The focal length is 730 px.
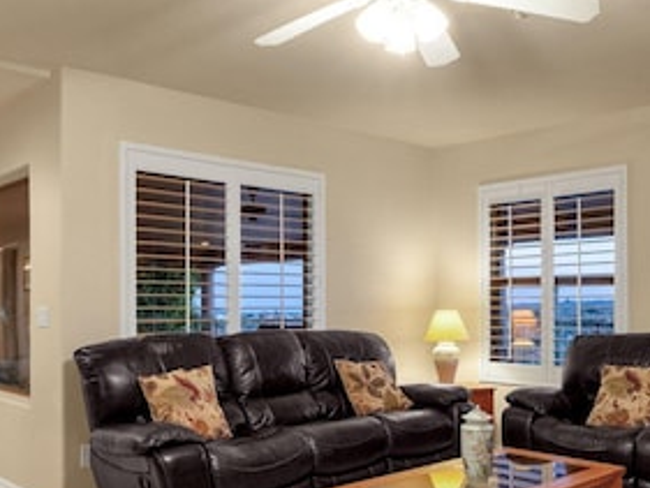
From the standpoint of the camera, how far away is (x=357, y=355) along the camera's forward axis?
5037 mm

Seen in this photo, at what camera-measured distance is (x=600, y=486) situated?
10.5ft

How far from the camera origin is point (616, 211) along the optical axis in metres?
5.15

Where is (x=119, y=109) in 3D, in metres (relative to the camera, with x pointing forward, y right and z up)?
(4.55, -1.21, 0.78)

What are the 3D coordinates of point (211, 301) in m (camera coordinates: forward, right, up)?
(4.94, -0.74, -0.40)

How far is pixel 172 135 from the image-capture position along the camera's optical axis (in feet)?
15.7

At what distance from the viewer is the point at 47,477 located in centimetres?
429

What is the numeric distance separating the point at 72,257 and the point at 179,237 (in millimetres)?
719

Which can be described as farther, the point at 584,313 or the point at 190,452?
the point at 584,313

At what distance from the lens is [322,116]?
214 inches

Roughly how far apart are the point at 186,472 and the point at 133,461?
0.30 metres

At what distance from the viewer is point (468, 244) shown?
614cm

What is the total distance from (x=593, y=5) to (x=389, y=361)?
10.3 feet

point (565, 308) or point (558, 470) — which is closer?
point (558, 470)

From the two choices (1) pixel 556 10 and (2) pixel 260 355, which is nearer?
(1) pixel 556 10

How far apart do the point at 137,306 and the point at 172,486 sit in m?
1.50

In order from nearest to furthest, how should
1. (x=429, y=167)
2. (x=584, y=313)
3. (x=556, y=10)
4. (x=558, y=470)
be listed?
(x=556, y=10)
(x=558, y=470)
(x=584, y=313)
(x=429, y=167)

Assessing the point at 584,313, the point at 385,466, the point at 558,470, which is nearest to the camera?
the point at 558,470

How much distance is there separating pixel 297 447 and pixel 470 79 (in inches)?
94.7

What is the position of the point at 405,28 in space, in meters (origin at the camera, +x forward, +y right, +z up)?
(2.74, 0.30, 0.78)

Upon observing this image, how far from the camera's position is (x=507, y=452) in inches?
152

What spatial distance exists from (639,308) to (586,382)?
0.75 m

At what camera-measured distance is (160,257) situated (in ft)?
15.4
